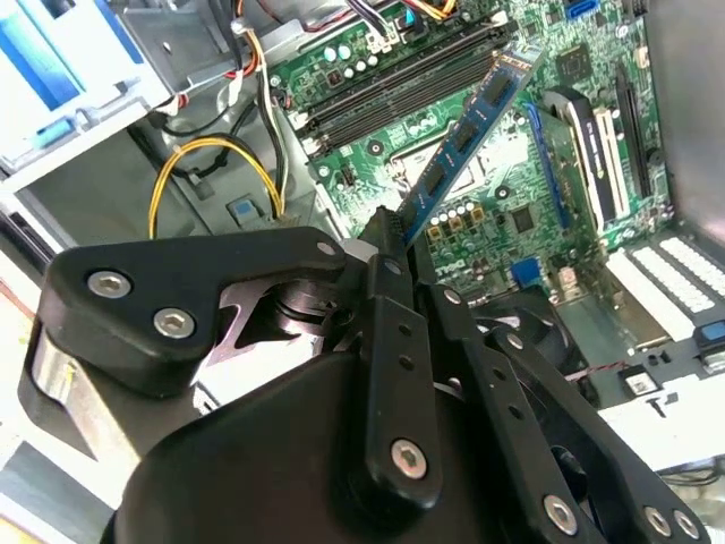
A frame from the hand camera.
Q: Looking at this photo, what's the depth of the green motherboard near (500, 181) (inches)?
A: About 14 inches
Q: I want to know how far the spot at pixel (182, 76) is from the camera. Report lengths in inches.
A: About 8 inches
Q: Depth to the spot at pixel (619, 311), please. Report lengths in inches.
A: About 13 inches
Q: Depth of the spot at pixel (139, 99) from the viewer (inches)?
A: About 7 inches
Q: The spot at pixel (662, 315) further away than the spot at pixel (155, 526)?
A: Yes
